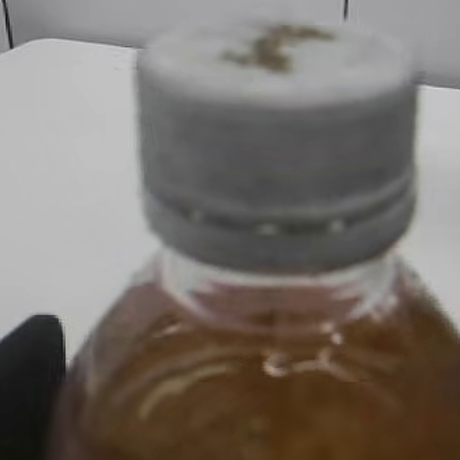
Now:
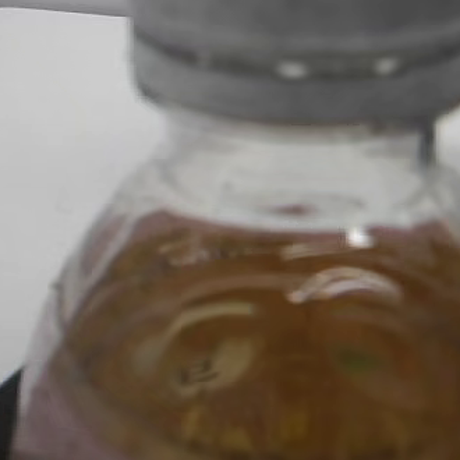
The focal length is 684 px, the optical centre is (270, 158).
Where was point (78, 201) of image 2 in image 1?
[111, 226]
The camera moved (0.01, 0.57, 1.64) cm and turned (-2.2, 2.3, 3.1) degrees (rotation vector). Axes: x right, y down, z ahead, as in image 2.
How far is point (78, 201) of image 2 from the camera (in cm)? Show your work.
Match in image 1: (111, 226)
Lens distortion: small
Without the rotation = (111, 226) rotated by (2.2, -2.3, -3.1) degrees = (86, 209)
Shift in x = 86 - 78 = 8 px, too small to triangulate
Depth by eye: about 37.9 cm
